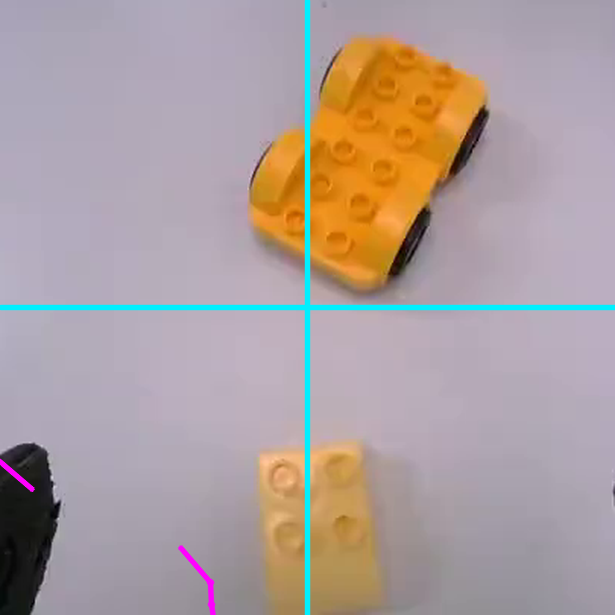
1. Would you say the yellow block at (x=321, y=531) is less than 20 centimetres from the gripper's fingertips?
Yes.
